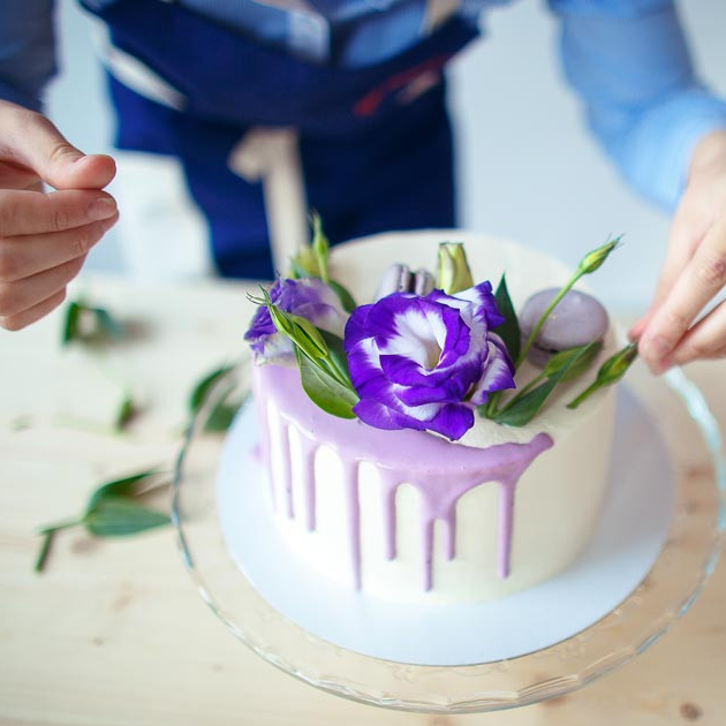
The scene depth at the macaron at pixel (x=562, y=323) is 23.0 in.
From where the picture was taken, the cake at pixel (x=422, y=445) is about 21.8 in away.
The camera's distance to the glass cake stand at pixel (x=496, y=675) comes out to 22.3 in.
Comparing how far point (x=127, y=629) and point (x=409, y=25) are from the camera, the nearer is point (x=127, y=629).
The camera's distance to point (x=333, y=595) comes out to 23.6 in.
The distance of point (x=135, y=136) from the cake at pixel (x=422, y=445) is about 15.7 in.
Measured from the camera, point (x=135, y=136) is 32.7 in away.
